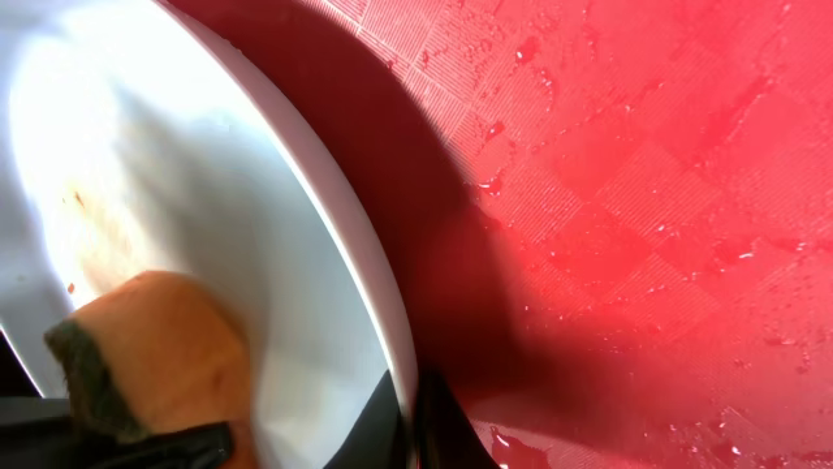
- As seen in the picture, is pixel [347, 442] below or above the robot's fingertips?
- below
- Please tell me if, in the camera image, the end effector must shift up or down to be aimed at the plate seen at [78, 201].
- up
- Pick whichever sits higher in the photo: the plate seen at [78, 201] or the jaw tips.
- the plate seen at [78, 201]
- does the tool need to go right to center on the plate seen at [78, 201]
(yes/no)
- no
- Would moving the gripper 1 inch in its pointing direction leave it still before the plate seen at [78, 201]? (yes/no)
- yes
